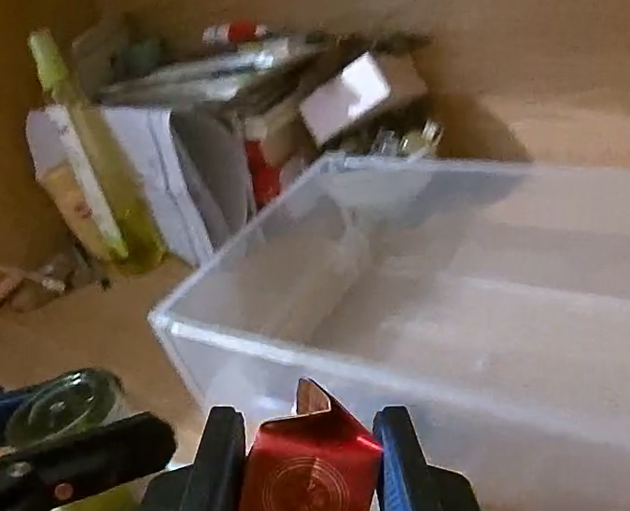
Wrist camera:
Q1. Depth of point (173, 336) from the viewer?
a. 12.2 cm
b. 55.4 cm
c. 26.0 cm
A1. c.

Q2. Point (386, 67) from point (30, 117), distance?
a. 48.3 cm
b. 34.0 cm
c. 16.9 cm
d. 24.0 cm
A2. b.

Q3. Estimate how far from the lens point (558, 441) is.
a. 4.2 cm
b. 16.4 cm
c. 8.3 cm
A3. b.

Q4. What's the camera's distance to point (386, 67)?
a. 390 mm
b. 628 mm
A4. a.

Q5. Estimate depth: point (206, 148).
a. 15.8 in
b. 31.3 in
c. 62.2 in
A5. a.

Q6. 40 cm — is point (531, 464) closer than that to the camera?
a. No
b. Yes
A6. b.

